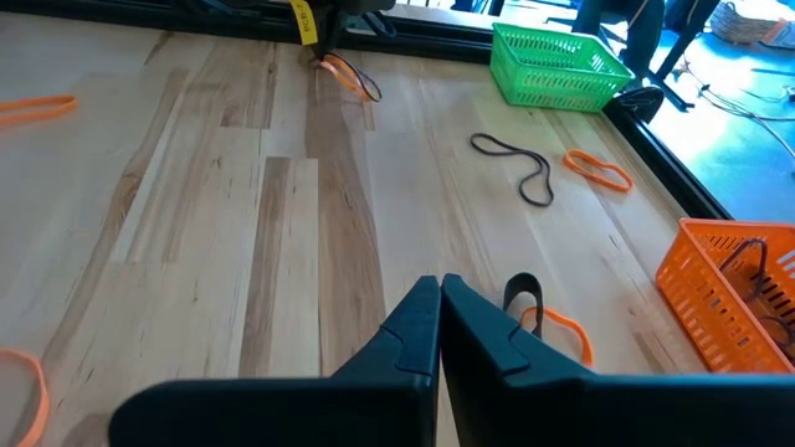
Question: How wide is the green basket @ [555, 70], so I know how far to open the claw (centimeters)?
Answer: ~16.6 centimeters.

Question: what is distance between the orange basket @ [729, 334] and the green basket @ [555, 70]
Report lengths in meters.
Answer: ~0.310 meters.

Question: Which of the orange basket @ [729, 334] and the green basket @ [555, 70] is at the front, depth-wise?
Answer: The orange basket.

